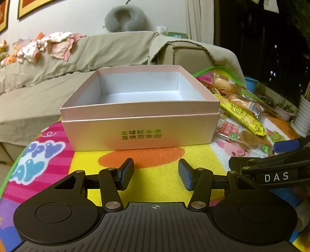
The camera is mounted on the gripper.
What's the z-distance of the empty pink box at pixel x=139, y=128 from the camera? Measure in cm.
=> 16.7 cm
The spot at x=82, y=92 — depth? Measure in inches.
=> 8.3 in
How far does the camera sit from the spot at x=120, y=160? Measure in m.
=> 0.173 m
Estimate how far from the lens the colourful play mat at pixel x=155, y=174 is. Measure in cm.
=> 15.7 cm
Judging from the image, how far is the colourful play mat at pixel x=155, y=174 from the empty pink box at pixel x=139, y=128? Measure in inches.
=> 2.2 in
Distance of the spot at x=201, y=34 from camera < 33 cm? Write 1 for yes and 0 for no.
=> 0
